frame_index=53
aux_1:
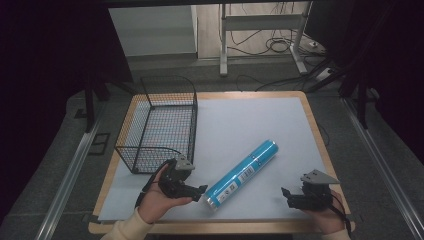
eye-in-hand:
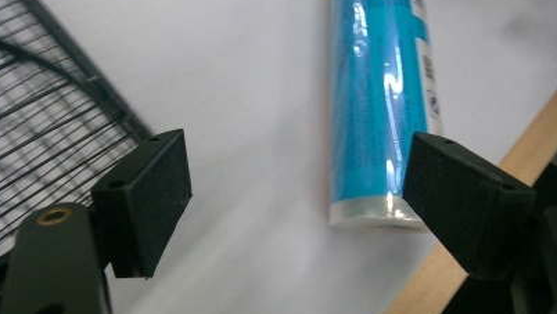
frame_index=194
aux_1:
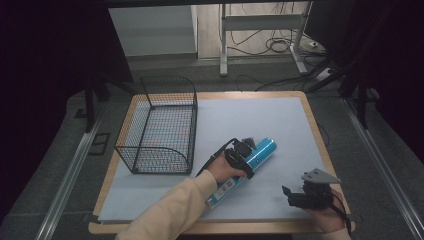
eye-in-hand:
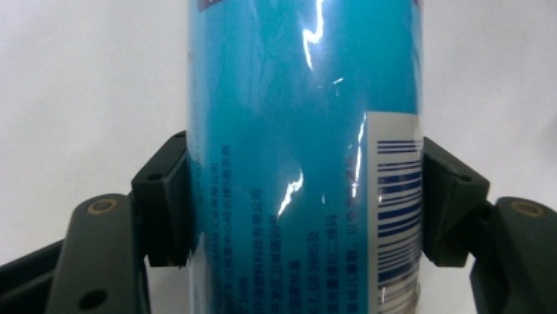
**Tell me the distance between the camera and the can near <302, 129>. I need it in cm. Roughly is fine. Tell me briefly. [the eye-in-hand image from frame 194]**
Estimated at 6 centimeters.

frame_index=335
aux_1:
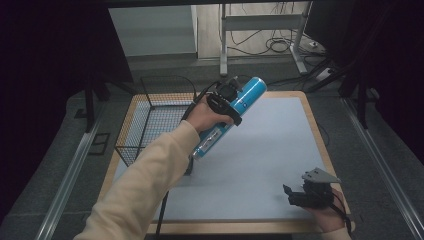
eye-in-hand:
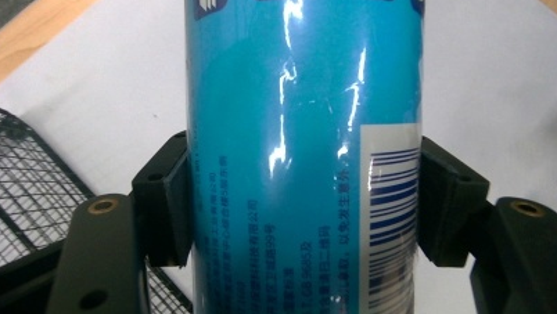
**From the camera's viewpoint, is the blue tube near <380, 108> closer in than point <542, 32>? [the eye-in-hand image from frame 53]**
yes

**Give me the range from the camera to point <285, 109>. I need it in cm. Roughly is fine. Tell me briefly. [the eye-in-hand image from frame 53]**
Approximately 21 centimeters.

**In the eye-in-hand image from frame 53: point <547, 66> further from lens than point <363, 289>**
yes

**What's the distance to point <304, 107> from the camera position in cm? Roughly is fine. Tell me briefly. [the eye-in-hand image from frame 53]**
Somewhere near 21 centimeters.

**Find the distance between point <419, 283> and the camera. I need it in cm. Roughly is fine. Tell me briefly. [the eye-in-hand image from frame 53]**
It's about 18 centimeters away.

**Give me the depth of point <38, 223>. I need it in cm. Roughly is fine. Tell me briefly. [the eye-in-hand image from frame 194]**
It's about 11 centimeters away.

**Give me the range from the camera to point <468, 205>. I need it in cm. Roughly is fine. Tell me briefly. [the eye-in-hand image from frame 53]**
It's 8 centimeters away.

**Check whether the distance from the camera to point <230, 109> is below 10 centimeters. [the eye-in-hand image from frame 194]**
yes

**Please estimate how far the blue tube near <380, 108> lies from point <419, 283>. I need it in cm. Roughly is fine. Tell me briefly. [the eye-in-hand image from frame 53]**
Approximately 11 centimeters.

